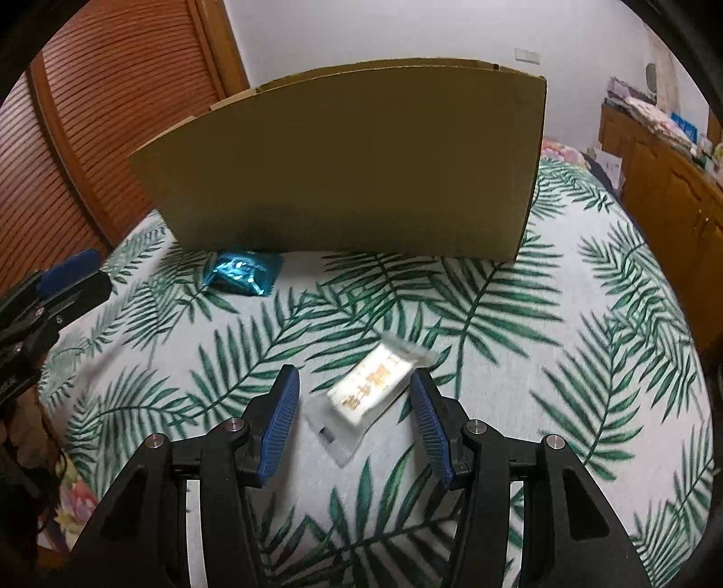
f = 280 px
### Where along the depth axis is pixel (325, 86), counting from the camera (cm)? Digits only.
10.5

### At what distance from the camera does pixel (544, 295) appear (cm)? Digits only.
14.7

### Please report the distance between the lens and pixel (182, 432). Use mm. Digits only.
128

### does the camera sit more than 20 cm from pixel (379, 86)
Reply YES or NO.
NO

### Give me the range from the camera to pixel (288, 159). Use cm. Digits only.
14.6

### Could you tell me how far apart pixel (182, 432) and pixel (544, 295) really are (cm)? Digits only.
23.7

